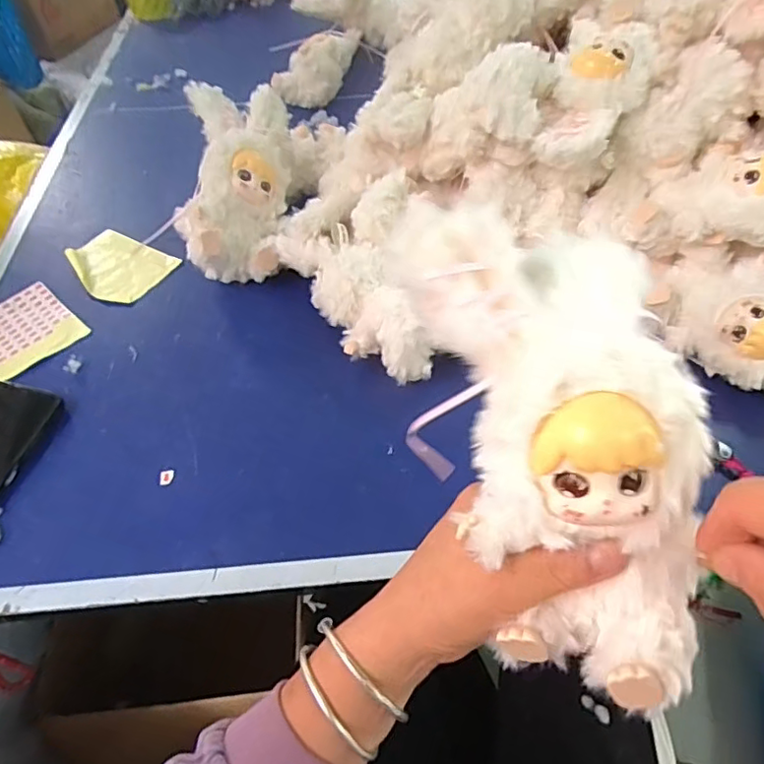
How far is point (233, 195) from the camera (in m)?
0.578
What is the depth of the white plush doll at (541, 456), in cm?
25.7
